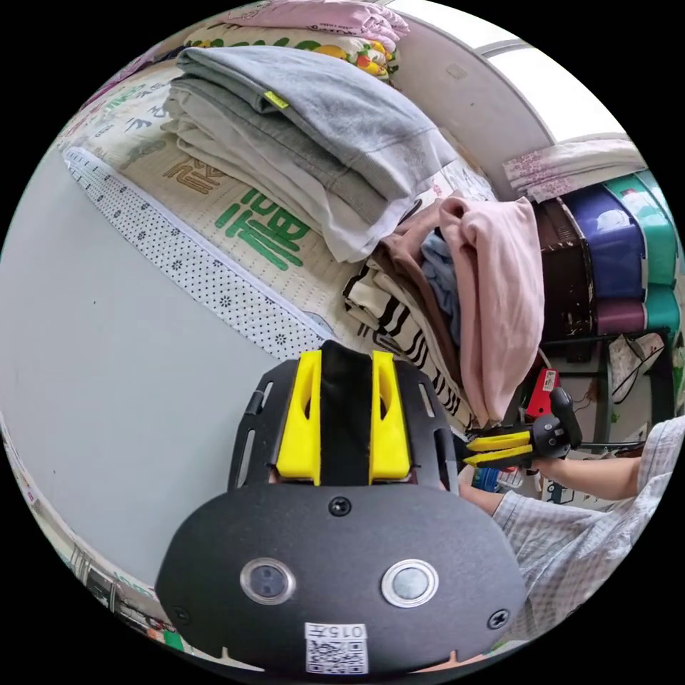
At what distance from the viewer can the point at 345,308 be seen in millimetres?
220

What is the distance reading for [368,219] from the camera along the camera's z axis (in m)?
0.18

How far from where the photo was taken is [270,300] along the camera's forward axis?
0.18 metres

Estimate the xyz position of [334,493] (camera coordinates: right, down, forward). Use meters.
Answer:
(-0.003, 0.041, 0.049)

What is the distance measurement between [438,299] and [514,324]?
109 millimetres

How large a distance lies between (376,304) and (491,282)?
0.13 metres

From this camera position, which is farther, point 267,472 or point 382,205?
point 382,205

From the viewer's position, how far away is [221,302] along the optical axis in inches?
6.19

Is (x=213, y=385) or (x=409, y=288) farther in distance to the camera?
(x=409, y=288)

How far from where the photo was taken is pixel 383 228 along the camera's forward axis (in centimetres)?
19.2

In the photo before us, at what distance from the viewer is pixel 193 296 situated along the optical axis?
143 millimetres

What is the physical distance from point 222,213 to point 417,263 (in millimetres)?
214

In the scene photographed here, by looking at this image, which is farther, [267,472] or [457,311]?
[457,311]

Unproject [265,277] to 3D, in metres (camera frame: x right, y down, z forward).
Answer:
(-0.079, -0.071, 0.180)

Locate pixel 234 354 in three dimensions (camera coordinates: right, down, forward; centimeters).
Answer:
(-9.9, 0.5, 16.0)

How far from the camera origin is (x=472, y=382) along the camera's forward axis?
0.870ft

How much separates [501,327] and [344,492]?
25.2 cm

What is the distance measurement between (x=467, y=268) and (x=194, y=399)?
0.29 metres

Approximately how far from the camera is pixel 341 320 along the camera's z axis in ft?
0.72

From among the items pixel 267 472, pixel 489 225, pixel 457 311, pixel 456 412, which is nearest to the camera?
pixel 267 472

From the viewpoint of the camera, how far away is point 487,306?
0.18m

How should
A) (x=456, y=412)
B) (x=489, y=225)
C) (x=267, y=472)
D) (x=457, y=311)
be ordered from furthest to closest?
(x=456, y=412), (x=457, y=311), (x=489, y=225), (x=267, y=472)

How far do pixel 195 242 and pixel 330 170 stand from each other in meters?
0.15
